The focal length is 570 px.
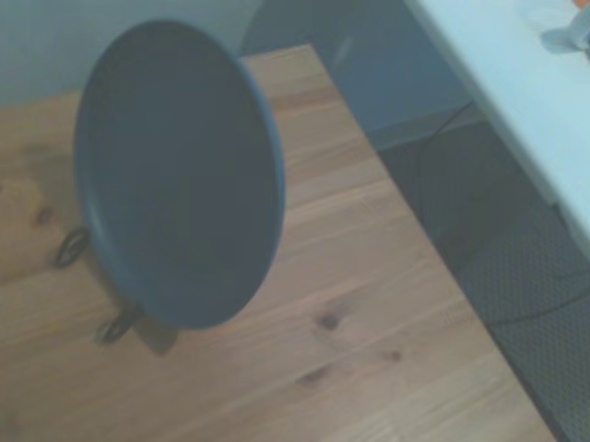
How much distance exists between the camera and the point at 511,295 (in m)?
1.387

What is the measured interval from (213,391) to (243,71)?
0.229 metres

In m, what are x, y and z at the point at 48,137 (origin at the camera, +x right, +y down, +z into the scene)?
(-0.214, -0.076, 0.499)

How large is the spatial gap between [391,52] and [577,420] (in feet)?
2.974

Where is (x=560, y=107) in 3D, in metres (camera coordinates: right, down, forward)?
(0.295, -0.130, 0.634)

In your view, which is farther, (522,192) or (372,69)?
(522,192)

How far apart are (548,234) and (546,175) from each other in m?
0.993

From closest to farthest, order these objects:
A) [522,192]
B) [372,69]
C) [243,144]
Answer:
[243,144] → [372,69] → [522,192]

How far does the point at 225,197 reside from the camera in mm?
379

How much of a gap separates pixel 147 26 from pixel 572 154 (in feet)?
1.503

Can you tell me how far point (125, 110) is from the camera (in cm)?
41.2

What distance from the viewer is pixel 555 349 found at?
1.336 meters

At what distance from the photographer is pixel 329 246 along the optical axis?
0.497m

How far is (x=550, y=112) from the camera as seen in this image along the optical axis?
2.057 ft

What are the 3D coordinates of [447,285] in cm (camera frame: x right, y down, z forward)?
(13.5, 5.4, 49.8)

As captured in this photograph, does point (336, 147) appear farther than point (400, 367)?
Yes

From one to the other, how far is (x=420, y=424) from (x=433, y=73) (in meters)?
1.092

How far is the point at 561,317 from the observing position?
1.380 metres

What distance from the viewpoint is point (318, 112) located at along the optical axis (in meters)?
0.574

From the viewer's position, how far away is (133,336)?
42.3 cm

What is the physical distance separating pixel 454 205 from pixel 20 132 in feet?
3.928

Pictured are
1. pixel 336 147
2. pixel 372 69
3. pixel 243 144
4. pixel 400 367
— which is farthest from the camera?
pixel 372 69

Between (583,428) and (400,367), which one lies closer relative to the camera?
(400,367)
